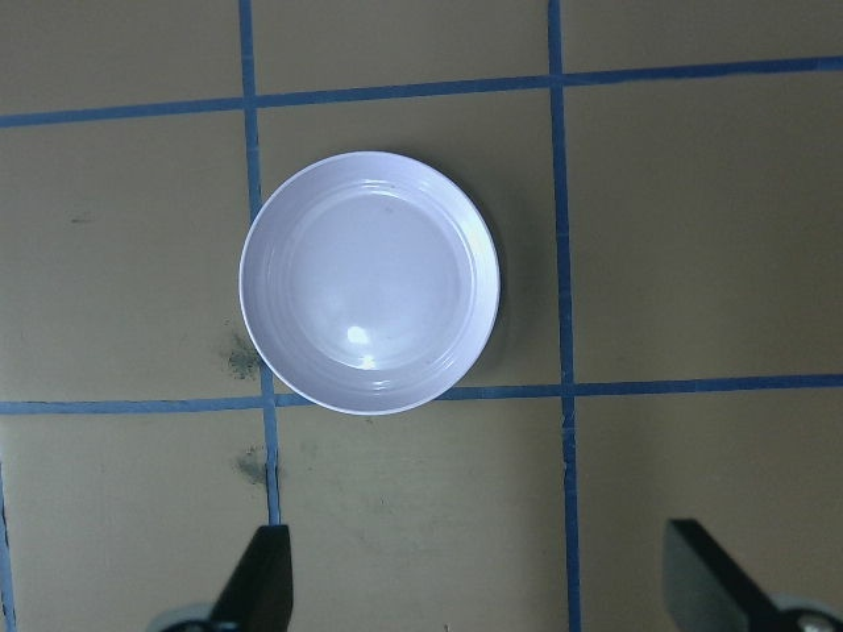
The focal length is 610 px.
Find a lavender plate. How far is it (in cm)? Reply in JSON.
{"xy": [370, 279], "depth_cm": 48.1}
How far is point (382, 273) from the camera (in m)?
0.480
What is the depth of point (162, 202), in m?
0.493
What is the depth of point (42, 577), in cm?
52.0
